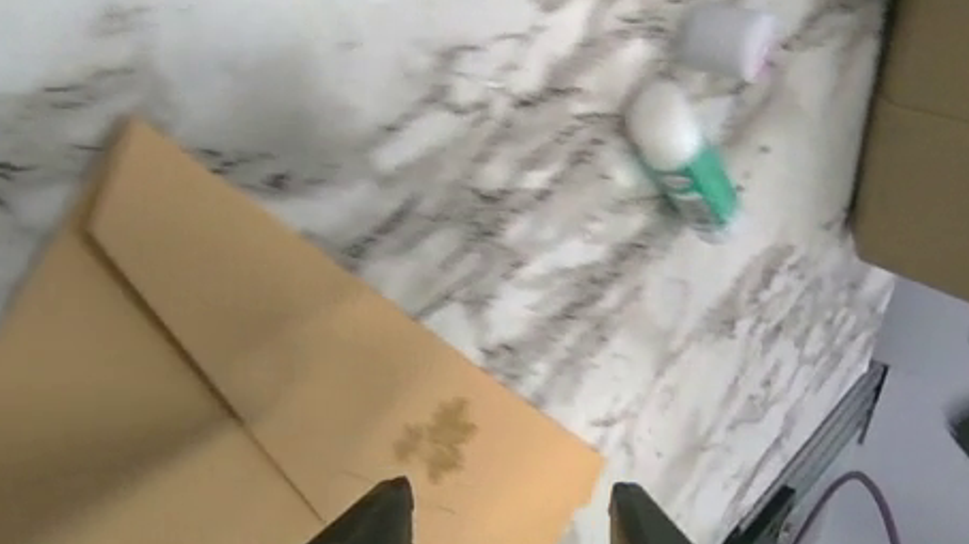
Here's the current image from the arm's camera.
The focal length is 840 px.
Query: How far does the hand have to reach forward to get level with the white cap at 726,41?
a) 0.21 m b) 0.15 m c) 0.42 m d) 0.30 m
Result: b
Query: Which way, and how far, should the hand shift sideways to be centered on the white cap at 726,41?
a) left: 0.06 m b) right: 0.06 m
Result: b
Query: Does the envelope at 191,389 appear on the left or right relative to the tool tip?
a) right b) left
Result: b
Query: Teleop check — nudging the hand 0.029 m forward, would it still be short of the envelope at 191,389?
a) No b) Yes
Result: a
